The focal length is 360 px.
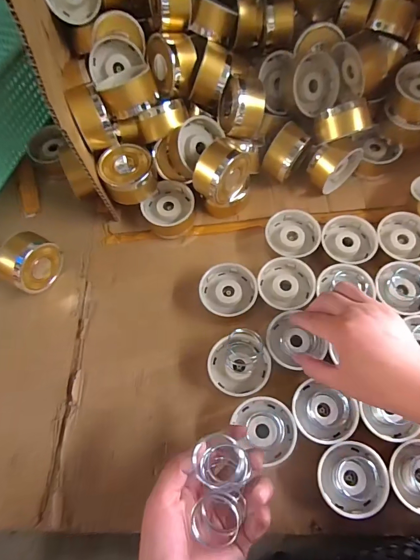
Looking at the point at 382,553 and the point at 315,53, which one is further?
the point at 315,53

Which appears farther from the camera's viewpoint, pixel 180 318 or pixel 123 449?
pixel 180 318

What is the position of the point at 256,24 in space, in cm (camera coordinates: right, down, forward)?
(5.9, -30.9, 47.3)

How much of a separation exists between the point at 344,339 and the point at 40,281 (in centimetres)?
34.9

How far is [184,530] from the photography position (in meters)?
0.259

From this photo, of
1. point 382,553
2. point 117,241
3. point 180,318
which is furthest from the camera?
point 117,241

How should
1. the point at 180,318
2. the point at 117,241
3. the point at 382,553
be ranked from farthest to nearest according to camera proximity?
the point at 117,241, the point at 180,318, the point at 382,553

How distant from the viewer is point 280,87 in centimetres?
47.1

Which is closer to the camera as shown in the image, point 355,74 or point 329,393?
point 329,393

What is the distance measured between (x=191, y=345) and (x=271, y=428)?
0.429 ft

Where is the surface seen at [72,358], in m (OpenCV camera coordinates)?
(-0.159, 0.096, 0.419)

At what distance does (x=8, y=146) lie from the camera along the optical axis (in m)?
0.501

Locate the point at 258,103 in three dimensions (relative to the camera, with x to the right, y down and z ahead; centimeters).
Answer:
(5.7, -19.9, 43.4)

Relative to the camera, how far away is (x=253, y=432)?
351 mm

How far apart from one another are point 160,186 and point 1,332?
26.7 cm

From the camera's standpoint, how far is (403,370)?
0.277 m

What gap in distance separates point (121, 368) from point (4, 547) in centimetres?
20.0

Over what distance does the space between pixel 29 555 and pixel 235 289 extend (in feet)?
1.110

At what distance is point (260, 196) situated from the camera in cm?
49.0

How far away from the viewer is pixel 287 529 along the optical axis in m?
0.329

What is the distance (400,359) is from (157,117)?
1.235ft

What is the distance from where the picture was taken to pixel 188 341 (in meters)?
0.423

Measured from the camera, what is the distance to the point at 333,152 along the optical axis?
448 millimetres
